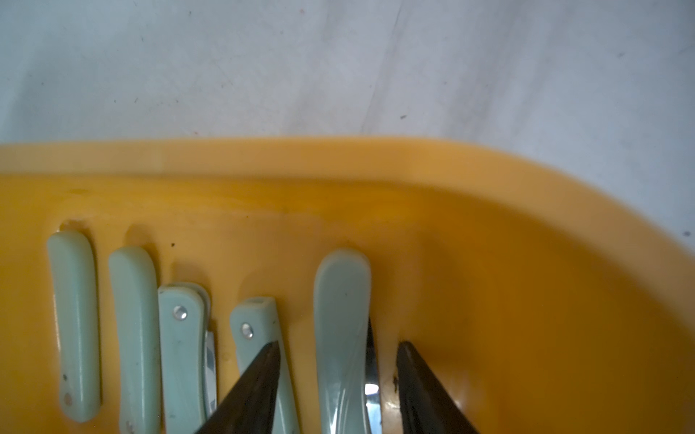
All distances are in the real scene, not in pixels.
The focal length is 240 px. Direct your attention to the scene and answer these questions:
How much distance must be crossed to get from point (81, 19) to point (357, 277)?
17.9 cm

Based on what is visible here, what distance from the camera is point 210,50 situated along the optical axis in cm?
10.8

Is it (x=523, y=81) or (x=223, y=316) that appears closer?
(x=523, y=81)

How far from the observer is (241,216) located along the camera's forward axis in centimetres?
10.1

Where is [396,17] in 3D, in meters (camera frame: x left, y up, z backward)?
(-0.022, 0.070, -0.091)

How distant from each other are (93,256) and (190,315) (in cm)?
6.3

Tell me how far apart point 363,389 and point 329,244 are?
0.049 metres

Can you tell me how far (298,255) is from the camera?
96 mm

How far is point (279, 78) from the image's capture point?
0.102 metres

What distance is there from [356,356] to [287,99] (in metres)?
0.096

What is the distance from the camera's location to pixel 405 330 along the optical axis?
0.088 metres

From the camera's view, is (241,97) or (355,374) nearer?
(355,374)

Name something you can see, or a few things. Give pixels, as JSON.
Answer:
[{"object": "yellow storage box", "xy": [338, 195]}]

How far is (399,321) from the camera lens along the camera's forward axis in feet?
0.291

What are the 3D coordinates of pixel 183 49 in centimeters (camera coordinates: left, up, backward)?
(7.0, 7.1, -11.0)

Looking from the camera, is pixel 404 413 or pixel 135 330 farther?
pixel 135 330

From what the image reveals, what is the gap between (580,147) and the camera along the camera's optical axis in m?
0.082

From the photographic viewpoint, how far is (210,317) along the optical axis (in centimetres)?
10.7
